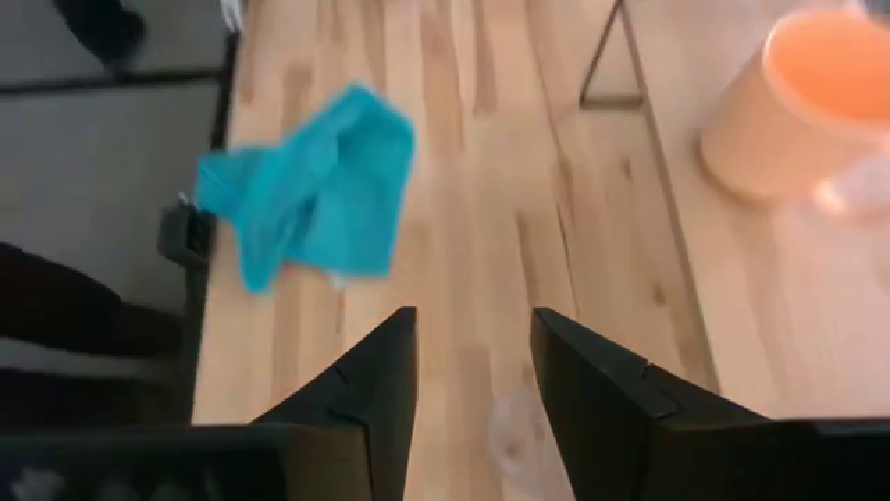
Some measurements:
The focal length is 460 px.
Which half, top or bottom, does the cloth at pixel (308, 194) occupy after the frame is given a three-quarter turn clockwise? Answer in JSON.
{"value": "bottom"}
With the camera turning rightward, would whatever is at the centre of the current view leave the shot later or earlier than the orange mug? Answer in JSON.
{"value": "earlier"}
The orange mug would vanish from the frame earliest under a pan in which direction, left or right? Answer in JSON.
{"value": "left"}
